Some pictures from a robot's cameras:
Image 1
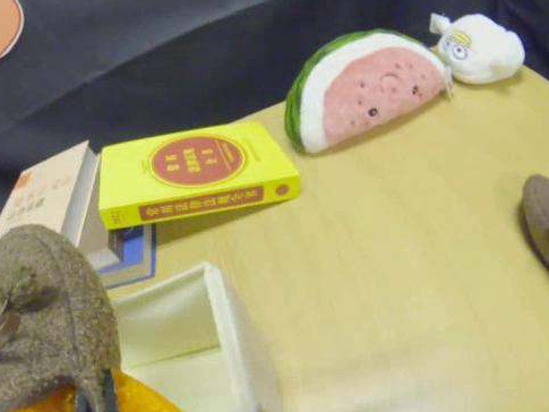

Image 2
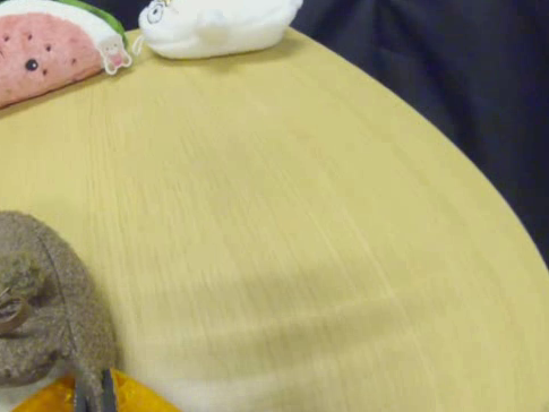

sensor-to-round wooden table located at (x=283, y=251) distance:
8.3 inches
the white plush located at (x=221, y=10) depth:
13.2 inches
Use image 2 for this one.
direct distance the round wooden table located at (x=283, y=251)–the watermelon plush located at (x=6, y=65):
14.1 inches
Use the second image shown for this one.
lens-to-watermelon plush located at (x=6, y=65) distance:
11.3 inches
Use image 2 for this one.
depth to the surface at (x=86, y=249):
8.0 inches
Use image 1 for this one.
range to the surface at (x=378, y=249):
16.4 inches
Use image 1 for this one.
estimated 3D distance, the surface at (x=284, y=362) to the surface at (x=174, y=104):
24.6 inches
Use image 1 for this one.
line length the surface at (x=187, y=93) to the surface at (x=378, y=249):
21.5 inches
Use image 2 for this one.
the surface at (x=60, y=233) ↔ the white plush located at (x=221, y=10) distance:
12.0 inches
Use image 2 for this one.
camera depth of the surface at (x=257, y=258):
8.2 inches
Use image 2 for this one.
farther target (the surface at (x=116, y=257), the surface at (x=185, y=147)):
The surface at (x=185, y=147)
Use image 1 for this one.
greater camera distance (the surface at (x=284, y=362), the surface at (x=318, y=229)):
The surface at (x=318, y=229)
